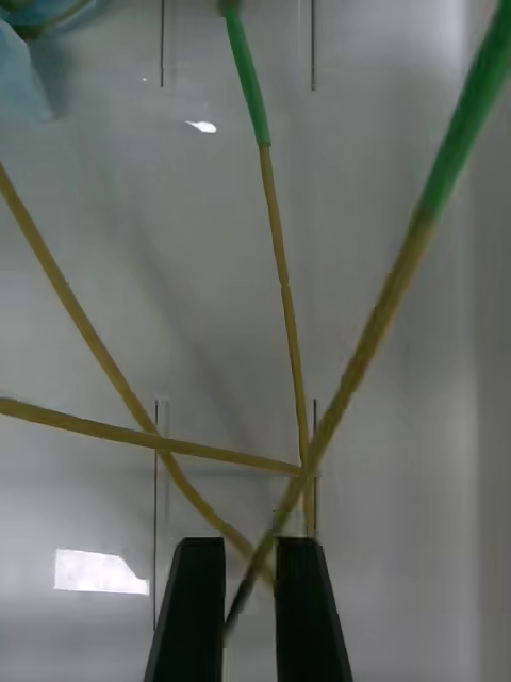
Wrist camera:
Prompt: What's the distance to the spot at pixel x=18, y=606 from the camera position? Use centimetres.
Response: Approximately 13.1 cm.

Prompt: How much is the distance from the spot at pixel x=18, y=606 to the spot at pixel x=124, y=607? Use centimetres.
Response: Approximately 3.3 cm.

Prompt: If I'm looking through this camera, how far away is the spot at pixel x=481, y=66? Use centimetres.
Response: Approximately 13.8 cm.

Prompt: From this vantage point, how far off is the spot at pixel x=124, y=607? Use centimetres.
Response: Approximately 13.2 cm.

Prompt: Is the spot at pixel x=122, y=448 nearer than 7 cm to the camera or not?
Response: No.

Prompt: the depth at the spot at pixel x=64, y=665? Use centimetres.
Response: Approximately 13.1 cm.

